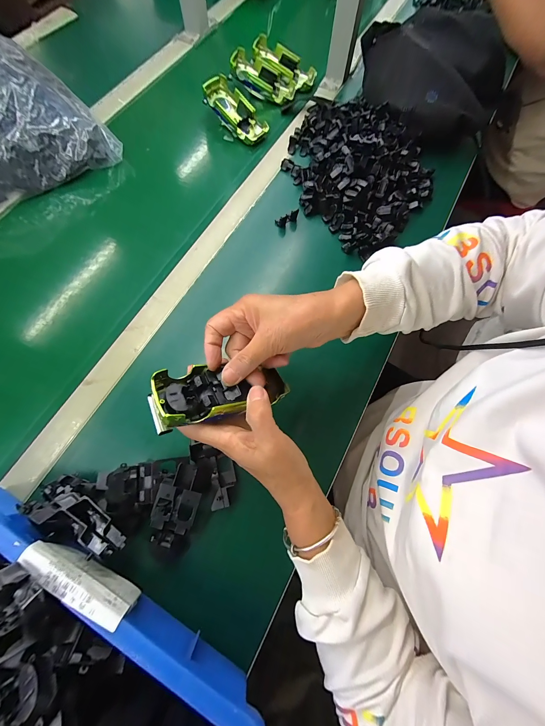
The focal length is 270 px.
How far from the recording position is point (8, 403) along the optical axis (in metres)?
0.36

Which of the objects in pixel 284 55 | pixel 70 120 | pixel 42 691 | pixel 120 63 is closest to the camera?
pixel 42 691

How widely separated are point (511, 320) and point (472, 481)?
0.612ft

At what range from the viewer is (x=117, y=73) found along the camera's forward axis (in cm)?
74.9

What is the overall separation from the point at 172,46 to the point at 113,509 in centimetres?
93.1

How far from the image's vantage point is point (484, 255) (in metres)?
0.26

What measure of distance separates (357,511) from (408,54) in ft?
2.52

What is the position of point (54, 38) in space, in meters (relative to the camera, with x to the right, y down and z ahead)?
(-0.527, -0.783, 0.648)

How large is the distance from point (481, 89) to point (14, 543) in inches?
37.96

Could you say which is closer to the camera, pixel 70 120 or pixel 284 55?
pixel 70 120

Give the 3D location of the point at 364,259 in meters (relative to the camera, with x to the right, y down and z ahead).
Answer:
(0.142, -0.160, 0.415)

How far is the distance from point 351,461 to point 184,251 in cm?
41.2

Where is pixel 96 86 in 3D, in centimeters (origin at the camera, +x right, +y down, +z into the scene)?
(-48.3, -75.9, 73.8)

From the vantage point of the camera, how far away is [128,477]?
28.1 cm

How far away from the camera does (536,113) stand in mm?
695

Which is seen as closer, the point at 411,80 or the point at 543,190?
the point at 411,80

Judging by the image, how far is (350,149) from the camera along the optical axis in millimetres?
438

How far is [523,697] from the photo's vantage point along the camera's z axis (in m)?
0.13

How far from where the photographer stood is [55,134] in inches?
16.94

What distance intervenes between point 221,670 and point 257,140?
744 mm

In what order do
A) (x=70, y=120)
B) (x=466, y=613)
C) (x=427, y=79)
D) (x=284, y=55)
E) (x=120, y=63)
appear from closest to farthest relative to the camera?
(x=466, y=613) < (x=70, y=120) < (x=427, y=79) < (x=284, y=55) < (x=120, y=63)

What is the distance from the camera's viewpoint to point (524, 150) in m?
0.74

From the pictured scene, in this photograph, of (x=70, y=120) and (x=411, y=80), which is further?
(x=411, y=80)
